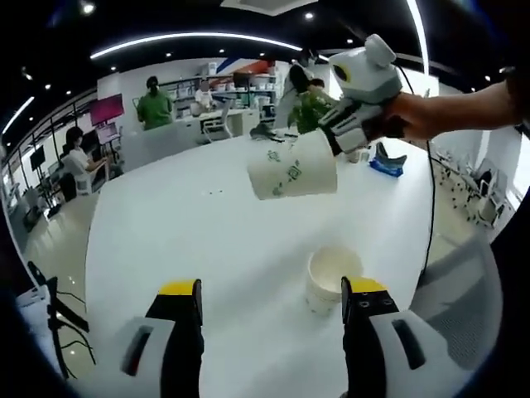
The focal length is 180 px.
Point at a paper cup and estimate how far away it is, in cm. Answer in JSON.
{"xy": [299, 166], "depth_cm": 16.7}
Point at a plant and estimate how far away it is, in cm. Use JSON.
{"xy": [306, 114], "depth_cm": 71.6}
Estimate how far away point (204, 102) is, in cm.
329.7
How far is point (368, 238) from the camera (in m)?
0.37
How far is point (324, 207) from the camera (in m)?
0.48
